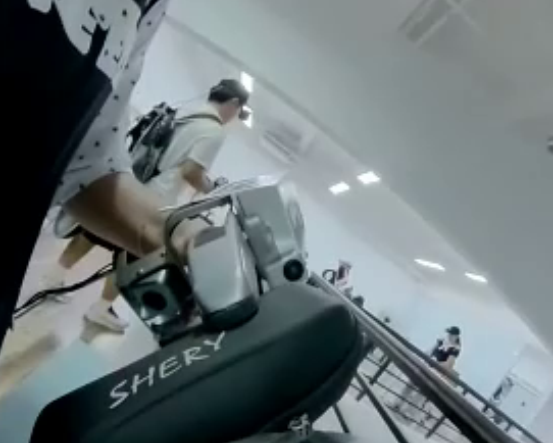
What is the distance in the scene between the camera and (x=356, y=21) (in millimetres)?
2886

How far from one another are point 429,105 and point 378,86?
56.6 centimetres

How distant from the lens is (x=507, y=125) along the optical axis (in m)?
2.856

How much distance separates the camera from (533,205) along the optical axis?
2.934 metres

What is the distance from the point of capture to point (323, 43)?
9.732 ft

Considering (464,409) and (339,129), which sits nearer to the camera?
(464,409)

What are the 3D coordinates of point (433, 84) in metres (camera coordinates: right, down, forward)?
(1.582, -1.475, 2.923)

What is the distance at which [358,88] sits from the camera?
9.892ft

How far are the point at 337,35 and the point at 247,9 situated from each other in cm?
93.5

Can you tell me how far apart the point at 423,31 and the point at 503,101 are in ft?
3.539

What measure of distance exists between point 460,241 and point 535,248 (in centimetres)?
104.9

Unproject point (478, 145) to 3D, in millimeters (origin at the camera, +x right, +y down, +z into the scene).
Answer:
(2141, -890, 2952)

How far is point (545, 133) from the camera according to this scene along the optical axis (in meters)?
2.547

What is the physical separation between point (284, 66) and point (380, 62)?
0.959 metres

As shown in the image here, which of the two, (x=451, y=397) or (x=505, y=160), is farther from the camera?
(x=505, y=160)

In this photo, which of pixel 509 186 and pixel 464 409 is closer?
pixel 464 409

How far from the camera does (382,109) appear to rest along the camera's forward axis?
3.030 meters

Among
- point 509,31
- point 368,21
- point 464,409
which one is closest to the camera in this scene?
point 464,409

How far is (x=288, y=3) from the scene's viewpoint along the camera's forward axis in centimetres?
292.4

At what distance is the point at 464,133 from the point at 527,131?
74.1 cm

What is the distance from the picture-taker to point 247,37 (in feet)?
9.797

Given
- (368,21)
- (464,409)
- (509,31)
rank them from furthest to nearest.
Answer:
(368,21), (509,31), (464,409)

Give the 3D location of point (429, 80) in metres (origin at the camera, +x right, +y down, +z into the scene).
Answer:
(1.535, -1.512, 2.922)
